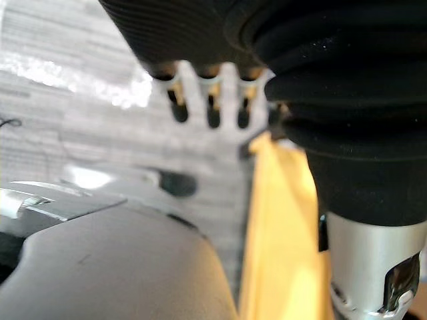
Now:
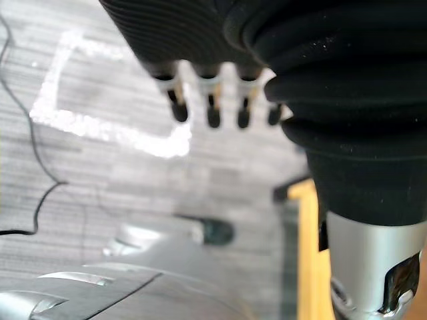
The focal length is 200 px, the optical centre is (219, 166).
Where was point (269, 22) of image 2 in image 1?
on the gripper
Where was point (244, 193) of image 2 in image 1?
[209, 148]
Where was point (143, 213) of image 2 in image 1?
[100, 164]
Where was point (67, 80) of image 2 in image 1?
[13, 17]
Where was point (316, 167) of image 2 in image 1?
on the gripper
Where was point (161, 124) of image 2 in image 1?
[119, 71]
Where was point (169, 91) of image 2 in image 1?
on the gripper
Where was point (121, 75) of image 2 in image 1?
[73, 13]
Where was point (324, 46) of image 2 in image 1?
on the gripper
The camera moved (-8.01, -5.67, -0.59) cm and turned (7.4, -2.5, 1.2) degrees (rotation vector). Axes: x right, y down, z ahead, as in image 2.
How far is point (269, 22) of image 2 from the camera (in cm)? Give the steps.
Match in image 1: it moves with the camera, so can't triangulate
Depth by eye ≈ 5.8 cm
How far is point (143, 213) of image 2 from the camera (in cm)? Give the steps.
Match in image 1: (100, 164)
Lens distortion: small
Without the rotation = (100, 164) rotated by (-7.4, 2.5, -1.2) degrees = (111, 192)
Shift in x = 111 - 143 = -32 px
Pixels from centre = 111 - 219 = -108 px
Depth = (focal length * move right - pixels from centre * move ahead) / shift = (200 * (-8.01) - (-108) * (-0.59)) / (-32) = (-1602 - 63.72) / (-32) = -1665.72 / (-32) = 52.1 cm
